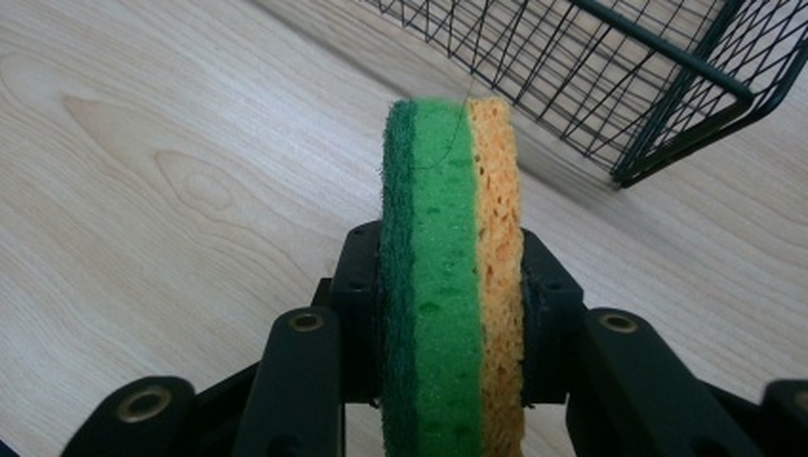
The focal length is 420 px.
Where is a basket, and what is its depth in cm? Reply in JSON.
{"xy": [643, 77], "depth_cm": 19.1}
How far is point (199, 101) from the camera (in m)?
0.20
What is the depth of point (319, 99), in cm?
19.6
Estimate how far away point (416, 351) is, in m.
0.07
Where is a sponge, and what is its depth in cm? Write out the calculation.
Location: (450, 250)
Endpoints: (384, 277), (519, 276)
Apparent span = √((519 - 384)² + (277 - 276)²) = 135 px
Real span ≈ 2.4 cm
Distance = focal length · real span / apparent span = 420 · 2.4 / 135 = 7.5 cm
